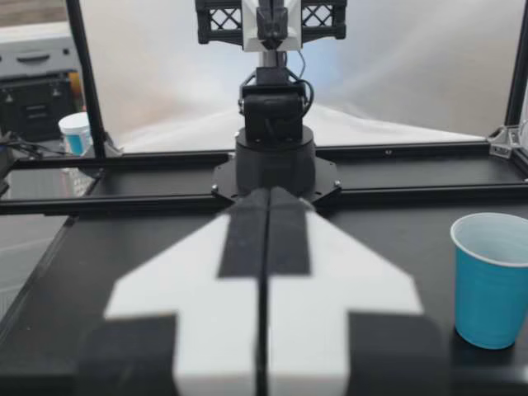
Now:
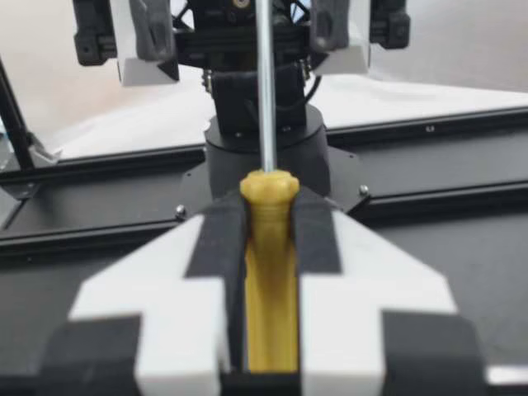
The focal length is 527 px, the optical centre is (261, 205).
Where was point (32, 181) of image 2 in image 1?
[103, 166]
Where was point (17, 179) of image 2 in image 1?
[93, 164]
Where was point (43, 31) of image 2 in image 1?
[123, 62]
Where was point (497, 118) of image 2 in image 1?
[435, 148]
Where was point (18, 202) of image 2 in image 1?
[94, 180]
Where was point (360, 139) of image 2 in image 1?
[338, 155]
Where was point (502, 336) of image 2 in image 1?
[408, 265]
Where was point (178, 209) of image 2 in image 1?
[213, 187]
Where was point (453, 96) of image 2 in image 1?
[409, 132]
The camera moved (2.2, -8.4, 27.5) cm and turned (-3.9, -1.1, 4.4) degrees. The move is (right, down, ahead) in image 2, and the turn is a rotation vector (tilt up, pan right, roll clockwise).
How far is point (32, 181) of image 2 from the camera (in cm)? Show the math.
Match in image 1: (103, 166)
Lens distortion: small
With the camera's turn undone = (103, 166) rotated by (3.9, 1.1, -4.4) degrees = (109, 142)
Parallax in x = 109 - 32 = 77 px
Pixels from centre = 109 - 261 = -152 px
Depth = (focal length * move right - pixels from centre * move ahead) / parallax = (527 * 2.2 - (-152) * 27.5) / 77 = (1159.4 - (-4180)) / 77 = 5339.4 / 77 = 69.3 cm
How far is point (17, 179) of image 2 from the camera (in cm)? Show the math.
Match in image 1: (93, 164)
Lens distortion: small
With the camera's turn undone = (93, 164) rotated by (3.9, 1.1, -4.4) degrees = (99, 141)
Parallax in x = 99 - 17 = 82 px
Pixels from centre = 99 - 261 = -162 px
Depth = (focal length * move right - pixels from centre * move ahead) / parallax = (527 * 2.2 - (-162) * 27.5) / 82 = (1159.4 - (-4455)) / 82 = 5614.4 / 82 = 68.5 cm
